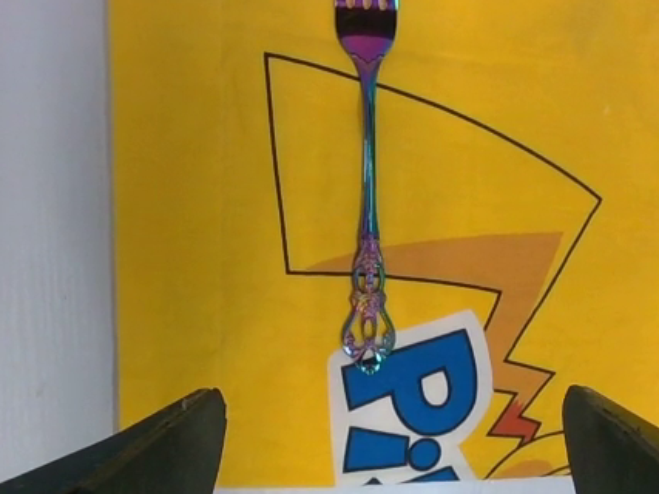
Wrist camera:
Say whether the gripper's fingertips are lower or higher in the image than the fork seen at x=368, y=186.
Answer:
lower
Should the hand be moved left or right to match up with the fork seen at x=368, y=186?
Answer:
left
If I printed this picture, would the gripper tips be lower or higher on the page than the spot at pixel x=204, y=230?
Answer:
lower
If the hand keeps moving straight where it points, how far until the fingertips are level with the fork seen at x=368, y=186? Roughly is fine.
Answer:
14 cm
